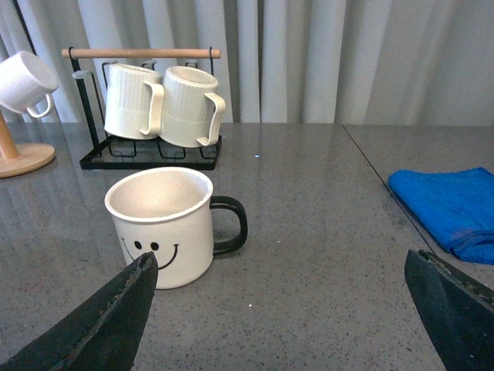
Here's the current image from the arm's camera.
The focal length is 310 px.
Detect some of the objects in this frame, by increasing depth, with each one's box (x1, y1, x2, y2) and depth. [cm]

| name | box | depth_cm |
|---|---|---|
| white mug | [105, 167, 248, 289] | 33.2 |
| blue cloth | [388, 168, 494, 264] | 37.3 |
| white mug | [159, 66, 225, 148] | 43.5 |
| white mug | [104, 63, 164, 140] | 43.5 |
| white mug | [0, 51, 59, 118] | 44.9 |
| wooden mug stand | [0, 112, 55, 179] | 52.5 |
| black metal rack | [63, 47, 222, 170] | 56.4 |

